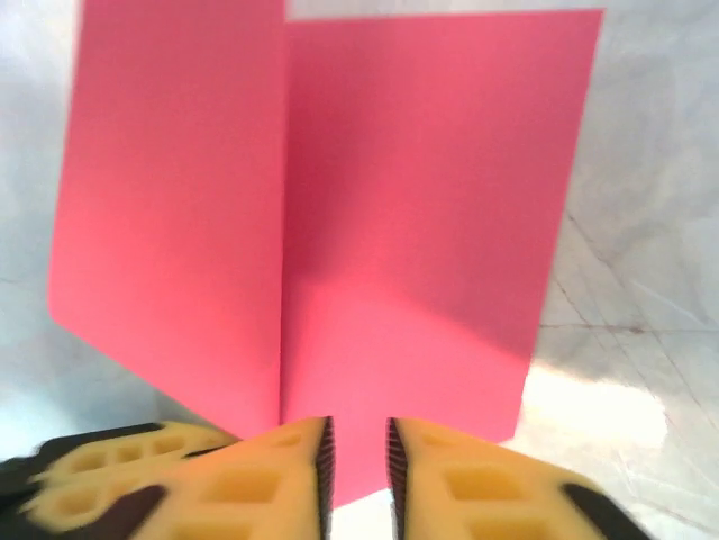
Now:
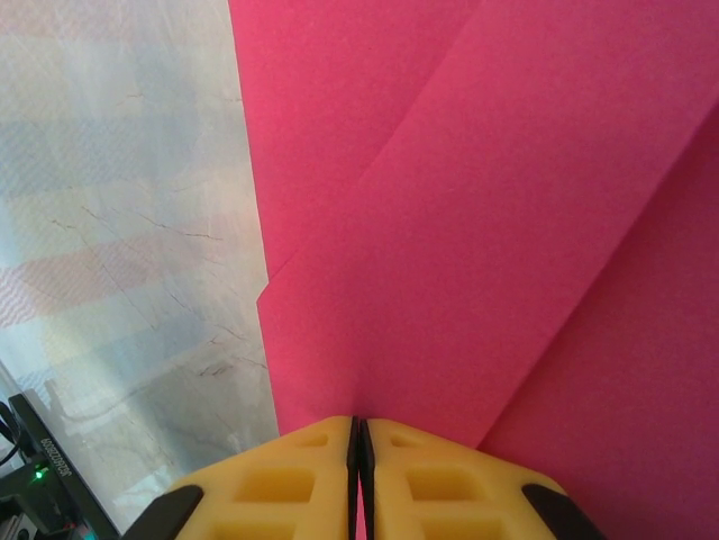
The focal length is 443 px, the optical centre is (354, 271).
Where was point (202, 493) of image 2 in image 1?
on the gripper
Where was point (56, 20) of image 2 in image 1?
out of view
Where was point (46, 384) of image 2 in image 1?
out of view
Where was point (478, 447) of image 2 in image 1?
on the gripper
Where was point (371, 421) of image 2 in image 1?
on the gripper
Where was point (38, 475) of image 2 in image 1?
out of view
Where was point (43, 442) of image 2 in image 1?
out of view
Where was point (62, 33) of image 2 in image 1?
out of view
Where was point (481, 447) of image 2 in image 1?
on the gripper
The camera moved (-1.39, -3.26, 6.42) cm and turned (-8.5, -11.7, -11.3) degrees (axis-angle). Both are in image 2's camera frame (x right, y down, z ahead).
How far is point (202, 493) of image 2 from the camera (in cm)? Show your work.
In image 1: it moves with the camera, so can't triangulate
Estimated depth ≈ 6.2 cm
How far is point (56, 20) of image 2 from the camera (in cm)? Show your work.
In image 1: out of view, so can't triangulate
Estimated depth ≈ 13.0 cm
